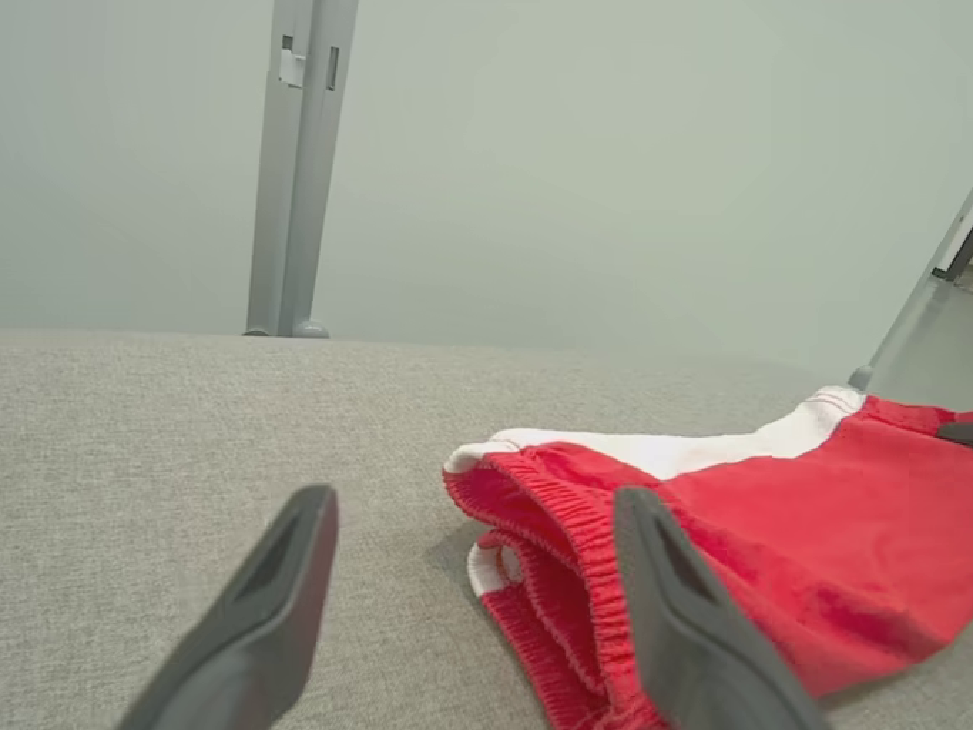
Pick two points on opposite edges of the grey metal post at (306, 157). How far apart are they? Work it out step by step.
Real size ≈ 6.9 cm
Edges: (260, 154), (333, 160)
Size in pixels = √((333 − 260)² + (160 − 154)²) = 73 px
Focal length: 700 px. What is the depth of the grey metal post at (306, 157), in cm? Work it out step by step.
Distance = focal length × real size / size in pixels = 700 × 6.9 / 73 = 66.2 cm
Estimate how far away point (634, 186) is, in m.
0.80
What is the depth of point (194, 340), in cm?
39.6
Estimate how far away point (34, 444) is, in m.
0.26
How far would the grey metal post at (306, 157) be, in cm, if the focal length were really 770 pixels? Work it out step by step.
Distance = focal length × real size / size in pixels = 770 × 6.9 / 73 = 72.8 cm
